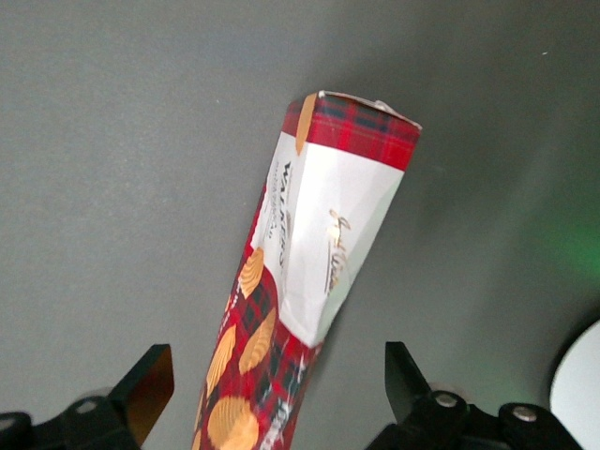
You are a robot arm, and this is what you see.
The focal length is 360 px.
The box at (273, 372) closer than 0.009 m to the fingertips?
Answer:
No
